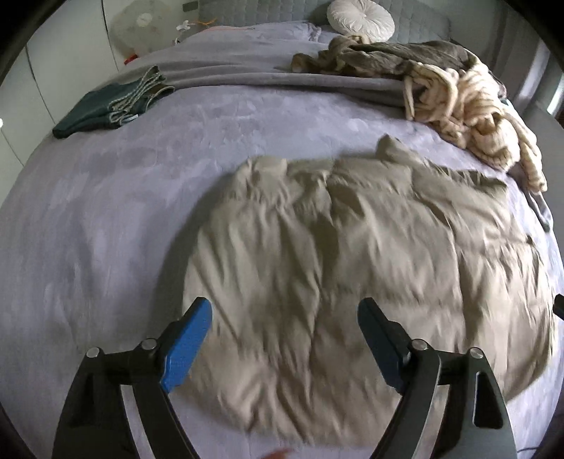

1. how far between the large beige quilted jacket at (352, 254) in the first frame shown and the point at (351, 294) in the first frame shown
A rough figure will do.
Approx. 3 centimeters
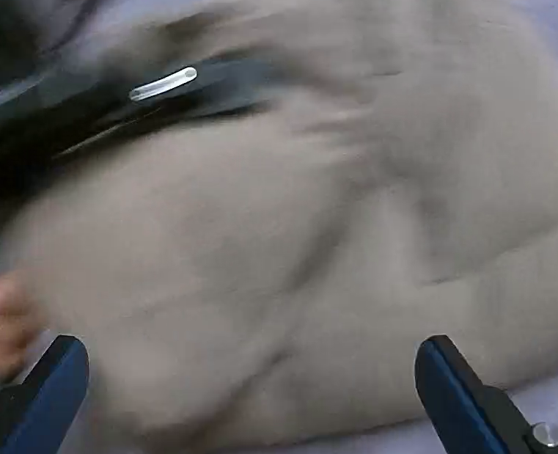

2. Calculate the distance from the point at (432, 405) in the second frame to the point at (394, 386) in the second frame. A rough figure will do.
Approx. 9 centimeters
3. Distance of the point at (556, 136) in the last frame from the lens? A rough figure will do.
Approx. 18 centimeters
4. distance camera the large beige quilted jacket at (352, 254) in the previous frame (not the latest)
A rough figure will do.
Approx. 16 centimeters
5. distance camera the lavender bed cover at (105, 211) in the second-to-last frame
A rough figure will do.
Approx. 21 centimeters
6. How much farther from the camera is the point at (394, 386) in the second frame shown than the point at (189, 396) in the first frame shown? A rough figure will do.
5 centimeters
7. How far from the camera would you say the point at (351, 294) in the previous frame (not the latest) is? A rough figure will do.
Approx. 16 centimeters
